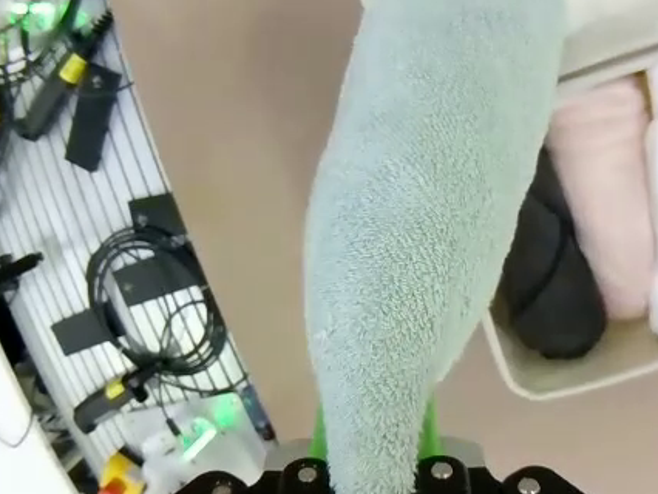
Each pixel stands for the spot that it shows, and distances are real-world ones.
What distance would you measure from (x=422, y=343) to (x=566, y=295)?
346mm

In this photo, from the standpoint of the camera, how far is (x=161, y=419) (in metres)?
0.839

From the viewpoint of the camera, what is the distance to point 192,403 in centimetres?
82.6

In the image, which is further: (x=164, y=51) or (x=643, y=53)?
(x=164, y=51)

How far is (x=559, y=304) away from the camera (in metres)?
0.417

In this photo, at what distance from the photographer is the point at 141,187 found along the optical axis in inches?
30.09

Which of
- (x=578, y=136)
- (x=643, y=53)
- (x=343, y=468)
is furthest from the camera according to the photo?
(x=578, y=136)

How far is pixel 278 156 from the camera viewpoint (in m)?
0.545

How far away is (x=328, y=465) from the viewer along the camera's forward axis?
0.106 metres

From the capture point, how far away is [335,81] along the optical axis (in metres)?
0.509

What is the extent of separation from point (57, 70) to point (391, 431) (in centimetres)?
79.7

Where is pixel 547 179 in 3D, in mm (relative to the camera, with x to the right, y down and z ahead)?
(169, -53, 410)

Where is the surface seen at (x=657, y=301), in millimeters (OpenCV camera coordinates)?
(261, 45, 394)

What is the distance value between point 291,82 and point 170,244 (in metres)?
0.334

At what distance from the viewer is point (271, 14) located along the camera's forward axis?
20.05 inches

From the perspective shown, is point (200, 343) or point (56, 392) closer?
point (200, 343)

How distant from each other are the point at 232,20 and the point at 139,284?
0.426m

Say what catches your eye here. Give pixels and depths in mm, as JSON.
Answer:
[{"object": "dark grey towel", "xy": [552, 281], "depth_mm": 414}]
